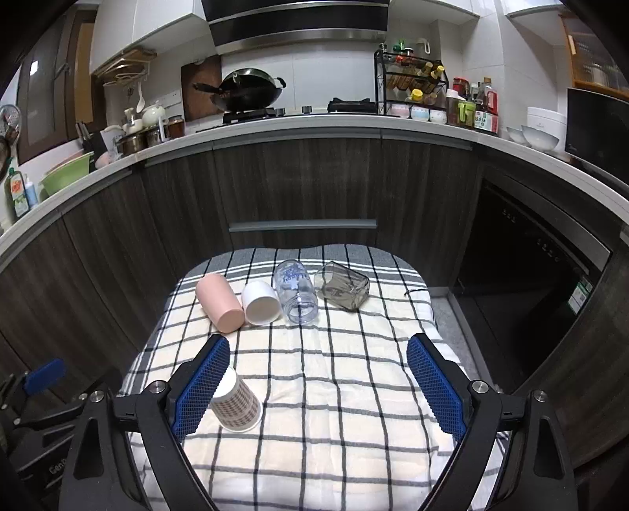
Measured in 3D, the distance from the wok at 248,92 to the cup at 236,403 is 102.1 centimetres.
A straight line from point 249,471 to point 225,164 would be 87.4 centimetres long.
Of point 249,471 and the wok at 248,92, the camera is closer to point 249,471.
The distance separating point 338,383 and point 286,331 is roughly 13.7 centimetres.
